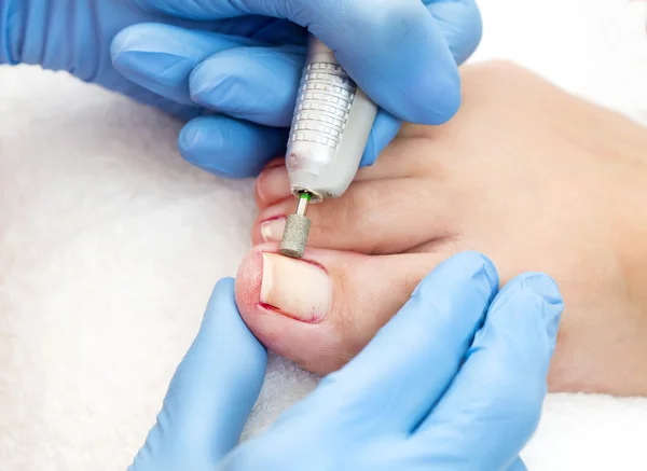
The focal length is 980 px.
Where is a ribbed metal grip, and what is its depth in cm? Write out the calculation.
Position in the image: (322, 105)
Opposite edges: (314, 141), (332, 64)
Size in the image = sqrt((332 - 314)^2 + (141 - 64)^2) = 79 px
True size ≈ 2.0 cm
Distance = focal length * true size / size in the image = 980 * 2.0 / 79 = 24.8 cm
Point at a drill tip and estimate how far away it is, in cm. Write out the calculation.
Position in the image: (297, 230)
Opposite edges: (290, 255), (305, 193)
Size in the image = sqrt((305 - 290)^2 + (255 - 193)^2) = 64 px
True size ≈ 1.6 cm
Distance = focal length * true size / size in the image = 980 * 1.6 / 64 = 24.5 cm
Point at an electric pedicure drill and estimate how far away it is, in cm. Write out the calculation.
Position in the image: (324, 138)
Opposite edges: (300, 257), (332, 52)
Size in the image = sqrt((332 - 300)^2 + (257 - 52)^2) = 207 px
True size ≈ 5.3 cm
Distance = focal length * true size / size in the image = 980 * 5.3 / 207 = 25.1 cm
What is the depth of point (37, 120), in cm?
30.6
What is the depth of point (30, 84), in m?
0.319
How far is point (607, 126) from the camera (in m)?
0.309
